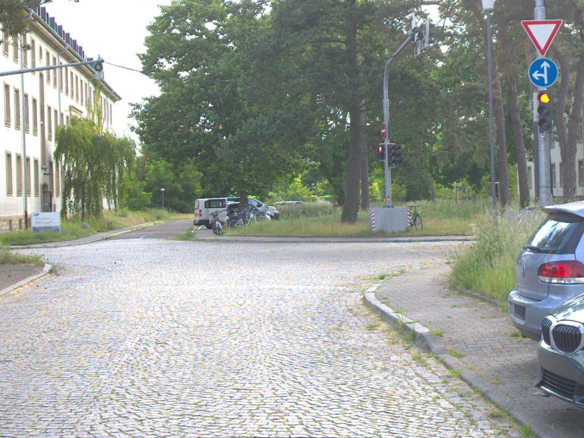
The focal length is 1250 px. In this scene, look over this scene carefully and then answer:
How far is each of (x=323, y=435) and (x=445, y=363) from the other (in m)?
4.04

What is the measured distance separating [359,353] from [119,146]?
6568cm

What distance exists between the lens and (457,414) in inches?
362

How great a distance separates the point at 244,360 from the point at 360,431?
377cm

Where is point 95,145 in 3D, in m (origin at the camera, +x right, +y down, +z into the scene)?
(-12.07, -4.46, 76.71)

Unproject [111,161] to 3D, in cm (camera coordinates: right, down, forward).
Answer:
(-1120, -353, 7740)

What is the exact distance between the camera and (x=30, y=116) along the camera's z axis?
6655 centimetres

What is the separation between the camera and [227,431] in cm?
835

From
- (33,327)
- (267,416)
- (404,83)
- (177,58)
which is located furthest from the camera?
(177,58)

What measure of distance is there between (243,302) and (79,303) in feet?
8.69

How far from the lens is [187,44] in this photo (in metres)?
65.9

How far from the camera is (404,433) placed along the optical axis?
8.45 m

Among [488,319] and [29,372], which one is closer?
[29,372]

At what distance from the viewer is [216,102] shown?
6925cm

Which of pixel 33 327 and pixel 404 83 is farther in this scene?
pixel 404 83

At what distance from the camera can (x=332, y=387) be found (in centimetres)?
1022

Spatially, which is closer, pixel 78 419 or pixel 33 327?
pixel 78 419

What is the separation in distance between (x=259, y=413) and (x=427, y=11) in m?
40.1

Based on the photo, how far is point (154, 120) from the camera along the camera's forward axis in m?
66.0

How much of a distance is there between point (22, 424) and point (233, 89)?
56110mm

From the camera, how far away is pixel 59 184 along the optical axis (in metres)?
76.1

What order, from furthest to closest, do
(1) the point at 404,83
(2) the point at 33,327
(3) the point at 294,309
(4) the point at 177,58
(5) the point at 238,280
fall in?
(4) the point at 177,58 → (1) the point at 404,83 → (5) the point at 238,280 → (3) the point at 294,309 → (2) the point at 33,327

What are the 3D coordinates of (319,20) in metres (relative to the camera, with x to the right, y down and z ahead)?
(1.15, -8.25, 52.46)
